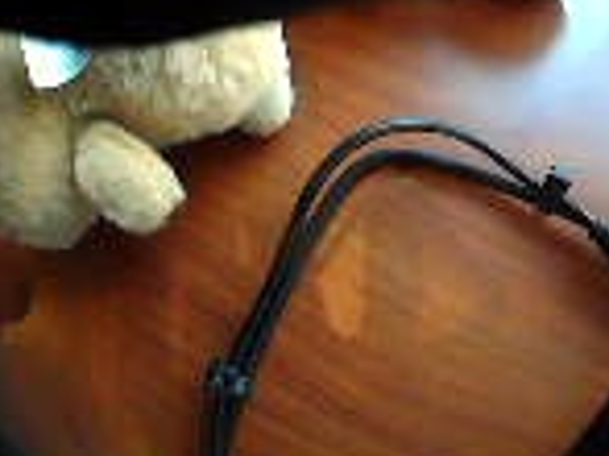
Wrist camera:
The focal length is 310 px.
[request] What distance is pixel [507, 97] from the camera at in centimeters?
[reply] ~10.1 centimetres.
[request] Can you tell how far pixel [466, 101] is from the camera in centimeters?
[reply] ~10.6 centimetres.
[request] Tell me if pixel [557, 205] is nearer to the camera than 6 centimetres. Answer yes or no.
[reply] No.
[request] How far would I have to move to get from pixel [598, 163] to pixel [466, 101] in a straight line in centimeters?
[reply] ~6.1 centimetres.
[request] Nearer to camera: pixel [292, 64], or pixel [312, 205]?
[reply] Pixel [312, 205].
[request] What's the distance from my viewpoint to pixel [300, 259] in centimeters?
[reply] ~9.7 centimetres.
